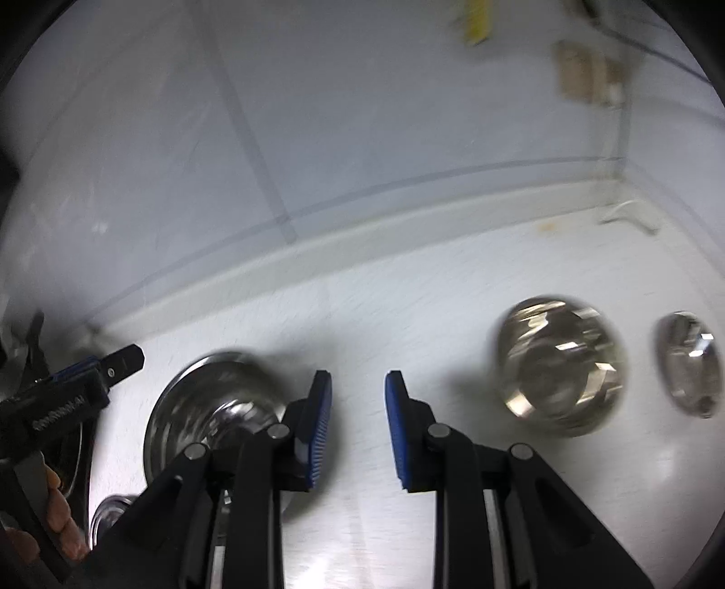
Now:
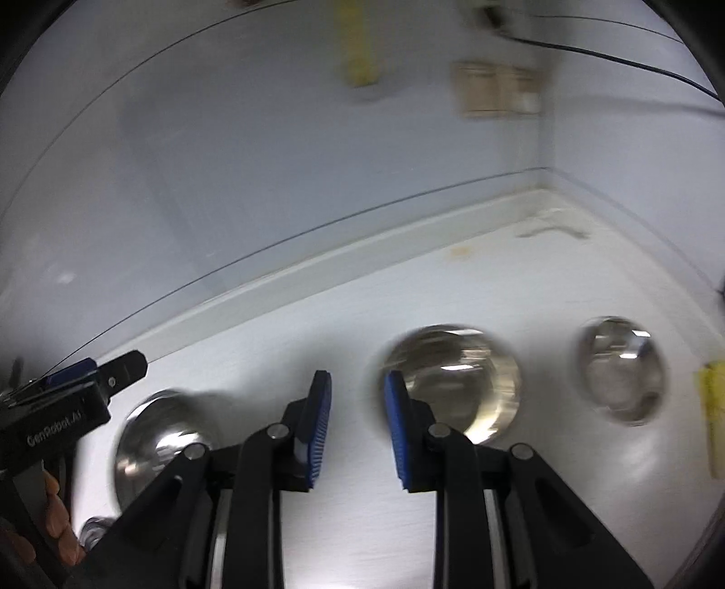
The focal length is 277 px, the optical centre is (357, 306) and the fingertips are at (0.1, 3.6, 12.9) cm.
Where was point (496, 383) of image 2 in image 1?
[600, 365]
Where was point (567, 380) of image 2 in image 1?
[648, 368]
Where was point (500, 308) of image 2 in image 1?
[593, 290]
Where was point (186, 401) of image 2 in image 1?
[251, 362]
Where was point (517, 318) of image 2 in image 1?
[608, 302]
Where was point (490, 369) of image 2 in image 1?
[594, 349]
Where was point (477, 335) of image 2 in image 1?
[591, 315]
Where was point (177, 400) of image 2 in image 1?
[235, 363]
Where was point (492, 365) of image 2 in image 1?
[598, 346]
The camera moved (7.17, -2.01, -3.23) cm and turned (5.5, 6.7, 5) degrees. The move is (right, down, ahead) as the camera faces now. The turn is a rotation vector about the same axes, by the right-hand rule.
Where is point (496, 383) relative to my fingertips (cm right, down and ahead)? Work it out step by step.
In image 1: (600, 365)
Lens distortion: too large to triangulate
Estimated depth ≈ 24.0 cm
Right of the camera ≈ 13.7 cm
Down from the camera ≈ 7.5 cm
From the fingertips = (right, down, depth) − fingertips = (13.7, 7.5, 24.0) − (0.1, 3.6, 12.9) = (13.6, 3.9, 11.1) cm
Would the fingertips close on that exact spot? no
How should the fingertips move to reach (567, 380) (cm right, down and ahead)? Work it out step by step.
In image 1: (648, 368)
Lens distortion: too large to triangulate
Estimated depth ≈ 21.9 cm
Right of the camera ≈ 21.9 cm
Down from the camera ≈ 7.8 cm
From the fingertips = (right, down, depth) − fingertips = (21.9, 7.8, 21.9) − (0.1, 3.6, 12.9) = (21.8, 4.2, 9.0) cm
Would the fingertips close on that exact spot? no
